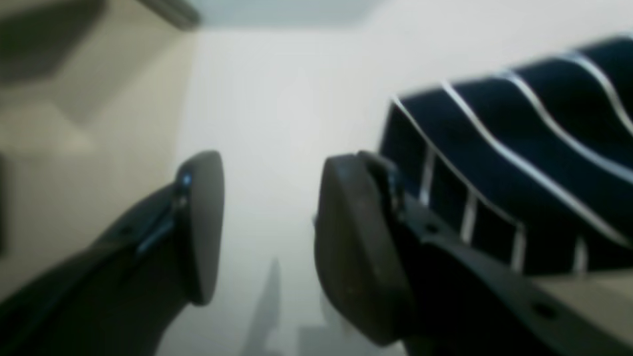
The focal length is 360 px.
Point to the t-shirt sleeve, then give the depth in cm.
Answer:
(549, 150), 20.2 cm

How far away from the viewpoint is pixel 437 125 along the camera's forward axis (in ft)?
0.71

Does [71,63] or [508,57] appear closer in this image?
[508,57]

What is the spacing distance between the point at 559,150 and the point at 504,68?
54 mm

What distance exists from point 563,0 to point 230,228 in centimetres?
24.9

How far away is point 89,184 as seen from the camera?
340 millimetres

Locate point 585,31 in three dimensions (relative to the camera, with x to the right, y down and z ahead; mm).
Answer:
(139, -76, 203)

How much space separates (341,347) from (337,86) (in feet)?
0.57

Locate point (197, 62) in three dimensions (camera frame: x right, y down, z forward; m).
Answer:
(-0.101, -0.098, 0.301)

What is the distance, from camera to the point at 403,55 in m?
0.24

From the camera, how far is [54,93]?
370 millimetres

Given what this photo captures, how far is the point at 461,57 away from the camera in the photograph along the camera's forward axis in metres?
0.23

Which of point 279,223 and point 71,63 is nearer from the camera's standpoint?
point 279,223

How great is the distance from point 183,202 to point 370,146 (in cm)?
17.0

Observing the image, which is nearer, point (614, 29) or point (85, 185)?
point (614, 29)

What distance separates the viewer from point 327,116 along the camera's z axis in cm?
25.3

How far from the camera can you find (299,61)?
26.5cm

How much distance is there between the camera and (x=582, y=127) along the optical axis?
0.20m
